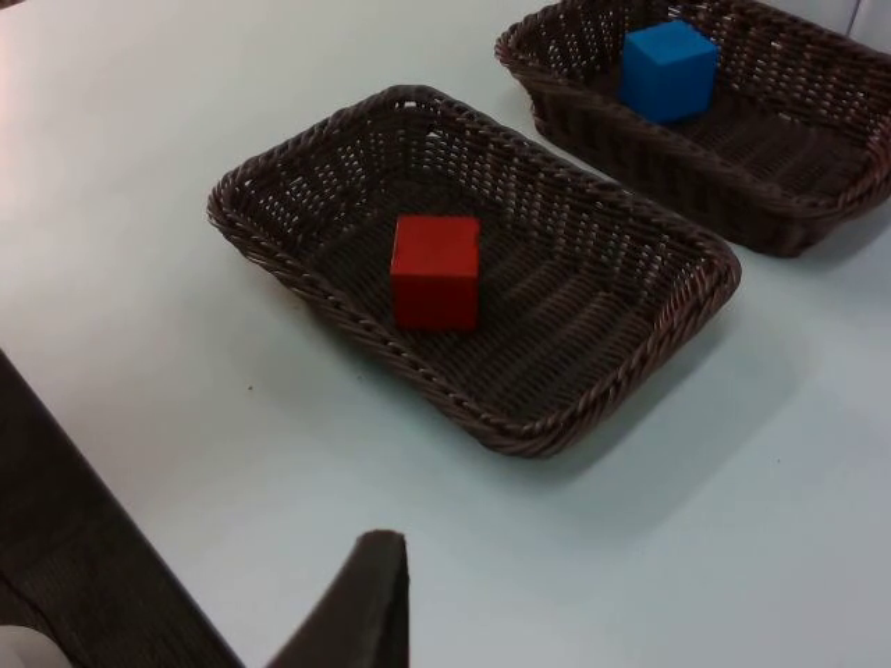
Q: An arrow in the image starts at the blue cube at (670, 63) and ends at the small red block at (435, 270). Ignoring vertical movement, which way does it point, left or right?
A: left
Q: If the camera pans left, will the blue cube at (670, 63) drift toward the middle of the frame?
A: no
